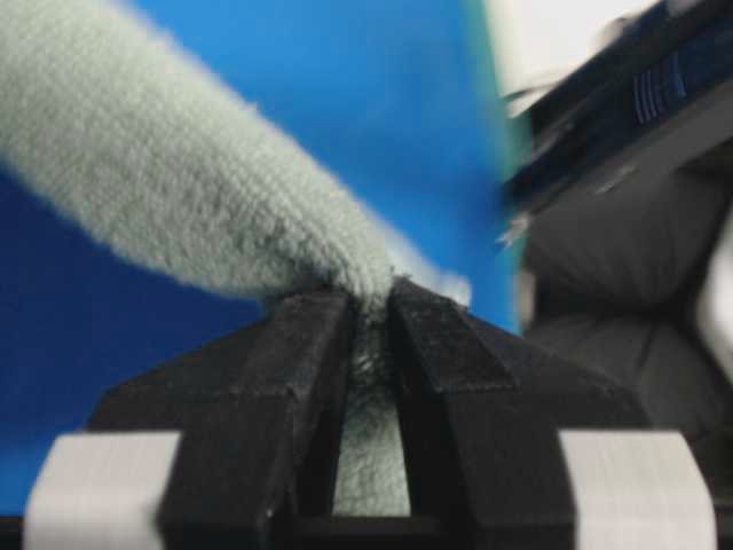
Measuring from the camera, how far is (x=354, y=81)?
377 mm

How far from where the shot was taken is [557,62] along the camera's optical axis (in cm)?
44.1

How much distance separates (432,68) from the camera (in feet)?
1.309

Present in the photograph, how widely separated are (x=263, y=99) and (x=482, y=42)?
141mm

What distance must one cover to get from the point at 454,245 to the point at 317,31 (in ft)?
0.430

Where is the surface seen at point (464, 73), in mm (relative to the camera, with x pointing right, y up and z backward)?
(62, 110, -407)

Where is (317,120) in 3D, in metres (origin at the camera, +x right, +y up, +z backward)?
(-0.018, 0.075, -0.364)

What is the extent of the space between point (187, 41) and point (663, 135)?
0.723ft

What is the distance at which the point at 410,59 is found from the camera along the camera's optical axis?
0.394m

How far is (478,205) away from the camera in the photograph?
39.3 centimetres

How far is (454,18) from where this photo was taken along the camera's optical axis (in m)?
0.412

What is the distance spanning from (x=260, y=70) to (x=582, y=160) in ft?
0.531

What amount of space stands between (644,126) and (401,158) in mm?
120

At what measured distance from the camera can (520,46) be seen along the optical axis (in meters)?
0.433

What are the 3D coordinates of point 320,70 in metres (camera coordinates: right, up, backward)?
(-0.017, 0.102, -0.371)

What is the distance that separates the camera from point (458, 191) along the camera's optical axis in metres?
0.389

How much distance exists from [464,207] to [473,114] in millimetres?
56

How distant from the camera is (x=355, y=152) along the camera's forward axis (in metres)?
0.368
